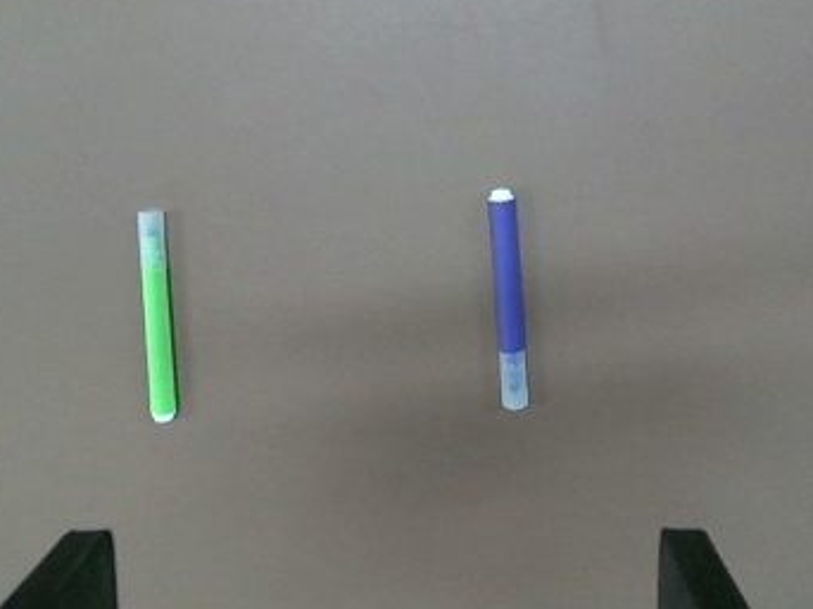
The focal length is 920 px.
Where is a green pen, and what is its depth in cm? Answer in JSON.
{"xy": [150, 222], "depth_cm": 55.9}
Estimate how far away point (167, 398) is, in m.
0.572
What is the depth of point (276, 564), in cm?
58.6
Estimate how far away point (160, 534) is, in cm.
59.0
